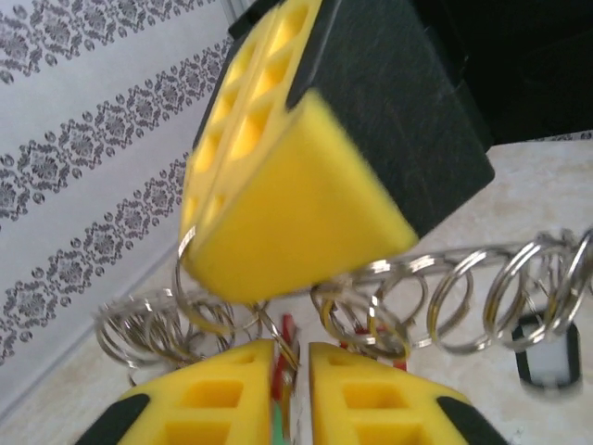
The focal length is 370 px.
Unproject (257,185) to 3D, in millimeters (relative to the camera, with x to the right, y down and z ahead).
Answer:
(-5, -6, 59)

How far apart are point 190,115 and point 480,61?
2.083 ft

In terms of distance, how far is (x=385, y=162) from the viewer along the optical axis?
0.062m

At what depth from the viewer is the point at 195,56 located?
65.8cm

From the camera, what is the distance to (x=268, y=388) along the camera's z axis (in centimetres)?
7.3

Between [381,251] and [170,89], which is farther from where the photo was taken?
[170,89]

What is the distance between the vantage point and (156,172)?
60.7 centimetres

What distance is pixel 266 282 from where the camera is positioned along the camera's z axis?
69 mm

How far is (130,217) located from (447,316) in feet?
1.551

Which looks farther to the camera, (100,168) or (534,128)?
(100,168)

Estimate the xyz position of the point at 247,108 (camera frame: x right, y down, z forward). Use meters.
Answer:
(-0.008, -0.023, 0.071)

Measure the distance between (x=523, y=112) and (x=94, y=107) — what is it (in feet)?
1.857

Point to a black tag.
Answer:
(545, 350)

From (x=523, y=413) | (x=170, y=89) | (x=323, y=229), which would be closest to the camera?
(x=323, y=229)

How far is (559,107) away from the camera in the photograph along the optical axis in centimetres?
8.3

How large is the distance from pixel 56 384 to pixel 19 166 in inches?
10.73

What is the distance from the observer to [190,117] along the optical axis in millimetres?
657

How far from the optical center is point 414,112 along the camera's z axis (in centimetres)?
6.5
